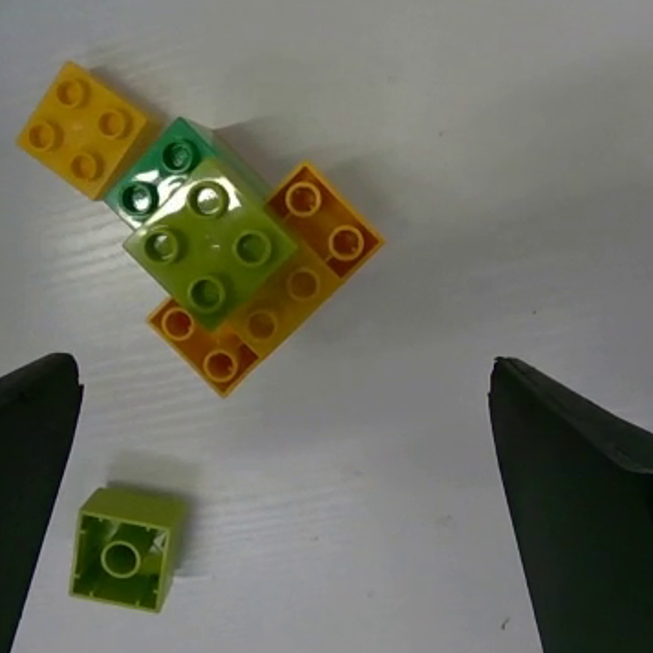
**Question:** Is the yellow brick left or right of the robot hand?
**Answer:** I'm going with left.

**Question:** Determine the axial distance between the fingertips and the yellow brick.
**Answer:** Still 3.9 in.

